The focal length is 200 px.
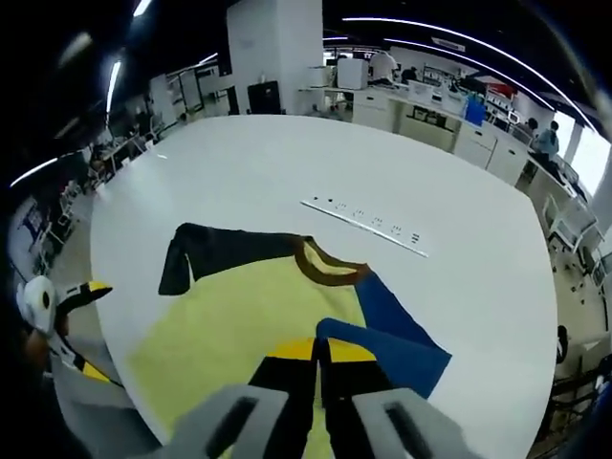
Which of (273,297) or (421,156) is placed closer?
(273,297)

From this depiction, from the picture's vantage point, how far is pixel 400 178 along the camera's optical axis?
0.498 metres

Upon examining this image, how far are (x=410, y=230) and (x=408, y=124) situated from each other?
3.987 meters

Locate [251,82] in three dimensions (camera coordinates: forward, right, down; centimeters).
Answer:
(200.4, -91.2, -223.9)

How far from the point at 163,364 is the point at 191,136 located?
4.151ft

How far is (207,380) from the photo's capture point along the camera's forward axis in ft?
0.690

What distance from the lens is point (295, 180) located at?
50.1 cm

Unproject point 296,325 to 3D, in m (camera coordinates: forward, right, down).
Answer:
(0.266, -0.028, 0.113)

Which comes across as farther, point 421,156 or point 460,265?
point 421,156

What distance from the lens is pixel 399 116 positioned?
2049mm

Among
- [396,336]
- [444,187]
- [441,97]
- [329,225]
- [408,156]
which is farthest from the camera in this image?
[441,97]

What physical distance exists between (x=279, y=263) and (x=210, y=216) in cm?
23.3

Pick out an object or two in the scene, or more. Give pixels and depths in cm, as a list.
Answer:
- brown collar (327, 270): 32.0 cm

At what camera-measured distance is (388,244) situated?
357 millimetres

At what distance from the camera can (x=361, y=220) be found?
15.60 inches

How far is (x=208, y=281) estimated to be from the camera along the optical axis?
0.313 metres

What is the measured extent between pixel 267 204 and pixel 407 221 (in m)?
0.311

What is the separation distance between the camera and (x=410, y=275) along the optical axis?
0.312 meters
